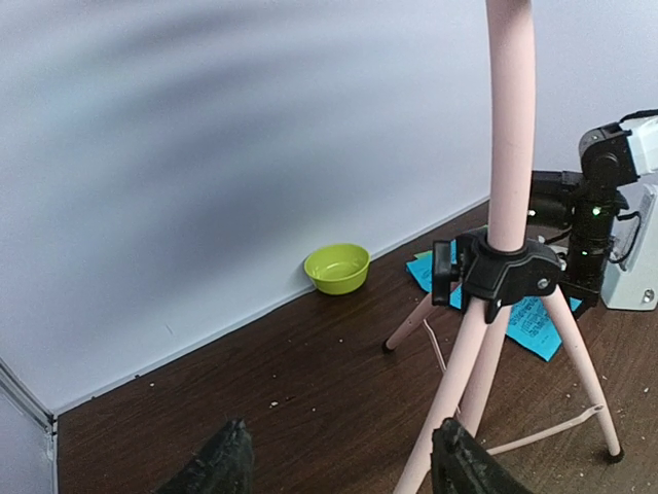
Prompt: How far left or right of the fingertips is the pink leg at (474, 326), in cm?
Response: 6.4 to the right

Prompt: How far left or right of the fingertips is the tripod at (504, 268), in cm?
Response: 7.6 to the right

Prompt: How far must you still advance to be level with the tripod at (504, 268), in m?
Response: 0.073

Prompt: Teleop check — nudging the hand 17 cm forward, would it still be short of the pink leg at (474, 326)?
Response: No

